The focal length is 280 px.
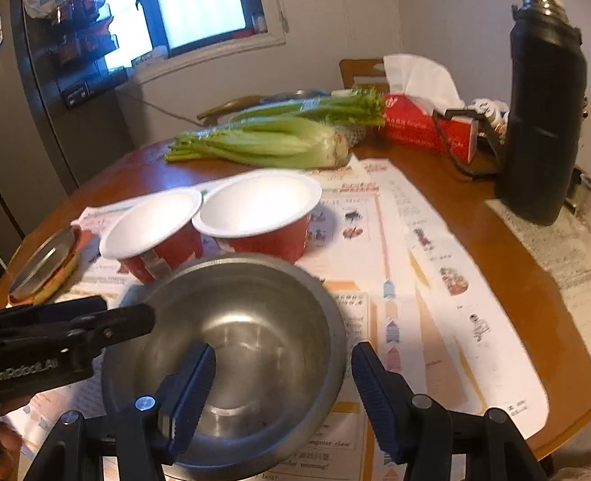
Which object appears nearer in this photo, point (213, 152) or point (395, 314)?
point (395, 314)

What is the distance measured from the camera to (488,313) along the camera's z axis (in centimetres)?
16.7

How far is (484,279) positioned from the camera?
0.635 ft

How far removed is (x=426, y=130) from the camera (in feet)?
1.232

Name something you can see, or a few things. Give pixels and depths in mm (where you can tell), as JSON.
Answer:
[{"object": "tall black flask", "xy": [545, 114]}, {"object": "steel plate", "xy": [41, 260]}, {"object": "steel bowl", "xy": [243, 316], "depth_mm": 180}, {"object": "red tissue box", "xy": [418, 127], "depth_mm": 382}, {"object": "round wooden table", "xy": [508, 254], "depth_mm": 212}, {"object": "dark fridge", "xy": [10, 110]}]

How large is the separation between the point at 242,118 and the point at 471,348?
0.581 m

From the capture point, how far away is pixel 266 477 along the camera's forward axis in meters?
0.106

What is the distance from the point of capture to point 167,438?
5.8 cm

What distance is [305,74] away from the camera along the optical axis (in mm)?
1227

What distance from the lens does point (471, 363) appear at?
141 mm

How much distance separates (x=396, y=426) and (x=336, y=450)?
80 mm

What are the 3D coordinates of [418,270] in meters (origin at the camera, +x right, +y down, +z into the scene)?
(0.101, 0.023, 0.210)

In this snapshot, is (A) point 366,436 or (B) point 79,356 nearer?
(B) point 79,356

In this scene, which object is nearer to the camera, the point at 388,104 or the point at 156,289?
the point at 156,289

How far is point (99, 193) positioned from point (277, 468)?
24.96 inches

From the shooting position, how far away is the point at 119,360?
0.132 metres

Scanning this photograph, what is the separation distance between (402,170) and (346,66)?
0.961 m

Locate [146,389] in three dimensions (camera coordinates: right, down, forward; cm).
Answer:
(-9.5, 9.1, 13.6)
